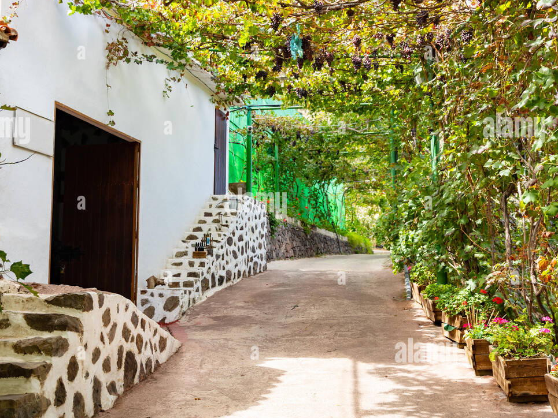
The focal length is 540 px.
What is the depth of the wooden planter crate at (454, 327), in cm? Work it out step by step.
Edge pixels: (459, 314), (459, 347)
Physical size ≈ 33.1 cm
Size in pixels = 347 - 314 = 33 px
Depth = focal length × physical size / size in pixels = 540 × 33.1 / 33 = 541.6 cm
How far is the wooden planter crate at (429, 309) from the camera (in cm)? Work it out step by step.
Edge pixels: (421, 295), (440, 323)
Physical size ≈ 40.0 cm
Size in pixels = √((440 - 421)² + (323 - 295)²) = 34 px
Depth = focal length × physical size / size in pixels = 540 × 40.0 / 34 = 635.3 cm
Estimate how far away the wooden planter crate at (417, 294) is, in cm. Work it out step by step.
Edge pixels: (417, 284), (417, 302)
Physical size ≈ 26.3 cm
Size in pixels = 302 - 284 = 18 px
Depth = focal length × physical size / size in pixels = 540 × 26.3 / 18 = 789.0 cm
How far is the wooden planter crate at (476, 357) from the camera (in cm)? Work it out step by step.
Edge pixels: (476, 338), (480, 375)
Physical size ≈ 31.1 cm
Size in pixels = √((480 - 476)² + (375 - 338)²) = 37 px
Depth = focal length × physical size / size in pixels = 540 × 31.1 / 37 = 453.9 cm
